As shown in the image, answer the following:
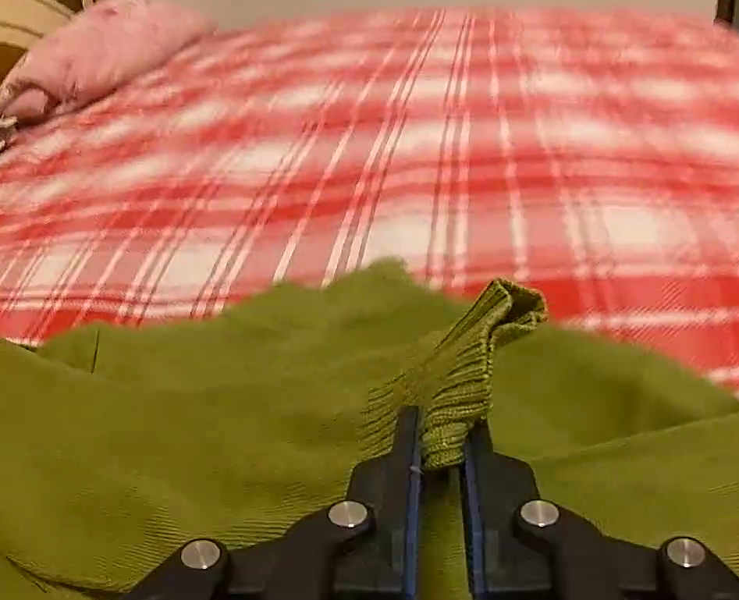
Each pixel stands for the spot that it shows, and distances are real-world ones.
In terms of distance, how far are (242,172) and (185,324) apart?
0.204m

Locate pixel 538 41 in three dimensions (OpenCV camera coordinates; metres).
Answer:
(0.280, -0.449, 0.703)

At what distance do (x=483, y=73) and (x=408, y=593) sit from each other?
637 mm

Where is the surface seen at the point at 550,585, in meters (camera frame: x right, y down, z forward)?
(0.026, 0.044, 0.060)

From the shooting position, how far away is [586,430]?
189 mm

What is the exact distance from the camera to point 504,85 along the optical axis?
1.747 feet

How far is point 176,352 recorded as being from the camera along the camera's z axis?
283 mm

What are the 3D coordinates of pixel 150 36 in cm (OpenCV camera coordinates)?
(-56.6, -63.7, 96.5)

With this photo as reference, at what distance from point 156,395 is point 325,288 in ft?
0.406

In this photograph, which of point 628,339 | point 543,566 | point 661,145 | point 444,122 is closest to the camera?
point 543,566

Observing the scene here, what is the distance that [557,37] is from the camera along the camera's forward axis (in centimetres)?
72.5

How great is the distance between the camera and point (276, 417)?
8.45 inches

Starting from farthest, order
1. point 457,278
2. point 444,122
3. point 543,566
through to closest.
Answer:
point 444,122 → point 457,278 → point 543,566

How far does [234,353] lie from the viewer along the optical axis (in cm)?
27.3

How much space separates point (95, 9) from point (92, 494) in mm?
1390

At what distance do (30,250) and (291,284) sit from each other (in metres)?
0.330

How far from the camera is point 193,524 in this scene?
17.5 centimetres

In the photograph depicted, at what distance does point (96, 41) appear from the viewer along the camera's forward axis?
87.5cm

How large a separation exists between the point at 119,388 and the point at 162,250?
157 mm

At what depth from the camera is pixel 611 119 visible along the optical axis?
1.424 feet

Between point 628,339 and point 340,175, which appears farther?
point 340,175

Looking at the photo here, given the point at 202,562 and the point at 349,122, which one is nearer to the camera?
the point at 202,562
